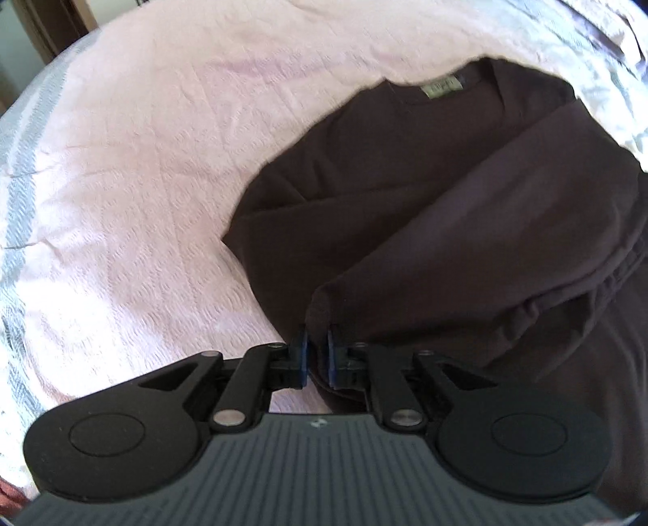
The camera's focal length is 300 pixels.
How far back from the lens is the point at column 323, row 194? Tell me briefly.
215 millimeters, roughly.
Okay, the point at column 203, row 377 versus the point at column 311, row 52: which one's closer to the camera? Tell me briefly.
The point at column 203, row 377, by the look of it.
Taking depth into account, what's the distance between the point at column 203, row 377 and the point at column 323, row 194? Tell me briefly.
It's about 164 millimeters.
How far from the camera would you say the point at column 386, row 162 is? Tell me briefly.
Roughly 221 millimeters.
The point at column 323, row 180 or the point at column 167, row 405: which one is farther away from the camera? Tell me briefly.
The point at column 323, row 180 is the farther one.
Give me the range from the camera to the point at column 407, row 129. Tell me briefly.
Close to 230 millimeters.
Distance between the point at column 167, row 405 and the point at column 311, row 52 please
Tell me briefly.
~388 millimeters
